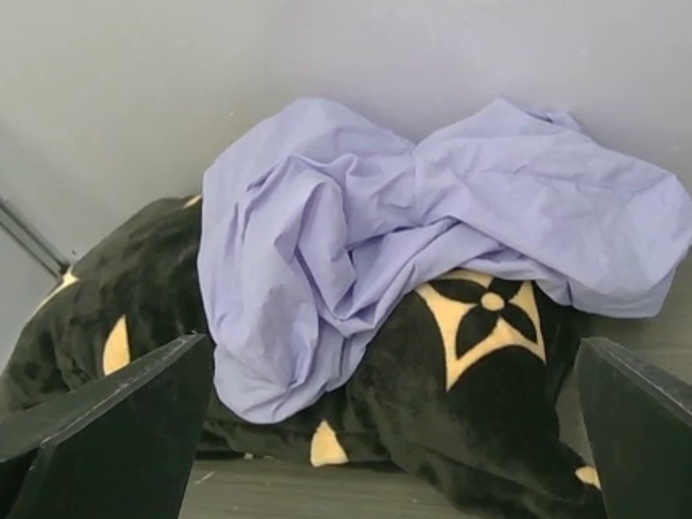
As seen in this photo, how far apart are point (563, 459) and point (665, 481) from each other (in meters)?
0.401

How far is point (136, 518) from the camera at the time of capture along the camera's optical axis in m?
0.112

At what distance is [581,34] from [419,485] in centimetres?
47.6

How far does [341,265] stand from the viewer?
49.0 centimetres

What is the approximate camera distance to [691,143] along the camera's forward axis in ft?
2.144

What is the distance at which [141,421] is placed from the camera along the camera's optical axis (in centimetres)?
11.4

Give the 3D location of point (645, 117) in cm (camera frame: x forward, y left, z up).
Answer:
(64.6, -31.7, 15.0)

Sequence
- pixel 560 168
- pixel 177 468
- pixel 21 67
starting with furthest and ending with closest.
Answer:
pixel 21 67, pixel 560 168, pixel 177 468

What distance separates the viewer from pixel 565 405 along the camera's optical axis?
0.638 m

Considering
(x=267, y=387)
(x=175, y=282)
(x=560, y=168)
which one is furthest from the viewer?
(x=175, y=282)

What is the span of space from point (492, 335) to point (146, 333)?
34.3 centimetres

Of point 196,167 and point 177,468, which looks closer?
point 177,468

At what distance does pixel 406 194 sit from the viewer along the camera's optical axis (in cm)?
54.0

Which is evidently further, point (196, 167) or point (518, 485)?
point (196, 167)

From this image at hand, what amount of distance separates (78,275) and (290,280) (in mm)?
374

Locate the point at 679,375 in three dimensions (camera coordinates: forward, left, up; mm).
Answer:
(615, -340, -119)

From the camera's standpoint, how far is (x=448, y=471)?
0.508 meters

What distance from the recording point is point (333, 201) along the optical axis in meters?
0.478

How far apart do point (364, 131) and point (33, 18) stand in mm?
424

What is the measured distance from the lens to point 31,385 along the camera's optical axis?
0.726 m

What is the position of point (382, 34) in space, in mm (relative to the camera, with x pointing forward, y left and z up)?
(657, -38, 231)

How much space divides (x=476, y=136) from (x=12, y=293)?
83.3 centimetres

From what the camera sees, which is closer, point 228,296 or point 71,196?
point 228,296
